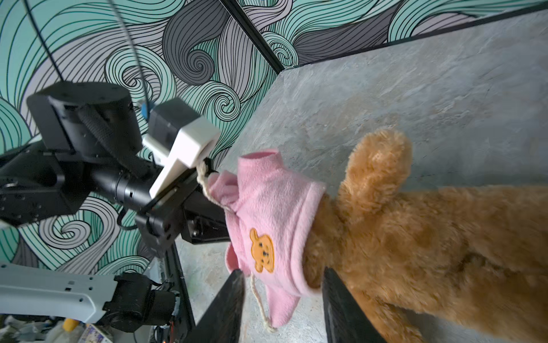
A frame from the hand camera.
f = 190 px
Depth comparison of the spot at (189, 37) and the spot at (328, 91): the farther is the spot at (189, 37).
Comparing the spot at (331, 98) with the spot at (81, 255), the nearer to the camera is the spot at (331, 98).
Between the spot at (195, 101) and the spot at (451, 323), the one lying at greater depth is the spot at (195, 101).
A straight line from the spot at (331, 98) to the spot at (81, 255) would be 86.1cm long.
